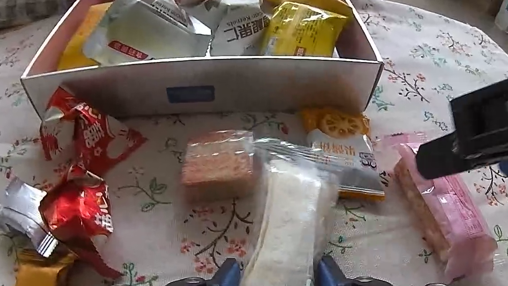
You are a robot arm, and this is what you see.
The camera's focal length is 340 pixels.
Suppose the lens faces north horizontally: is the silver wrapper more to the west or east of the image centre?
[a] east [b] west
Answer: [b]
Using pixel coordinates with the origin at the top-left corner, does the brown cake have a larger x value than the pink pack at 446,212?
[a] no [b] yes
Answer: [a]
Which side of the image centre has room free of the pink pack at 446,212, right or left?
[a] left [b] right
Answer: [a]
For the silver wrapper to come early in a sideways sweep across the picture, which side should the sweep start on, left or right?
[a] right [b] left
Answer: [b]
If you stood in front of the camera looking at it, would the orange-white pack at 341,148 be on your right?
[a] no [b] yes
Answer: [a]
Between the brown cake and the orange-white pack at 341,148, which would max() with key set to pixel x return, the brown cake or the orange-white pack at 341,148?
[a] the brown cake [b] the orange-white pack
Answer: [b]
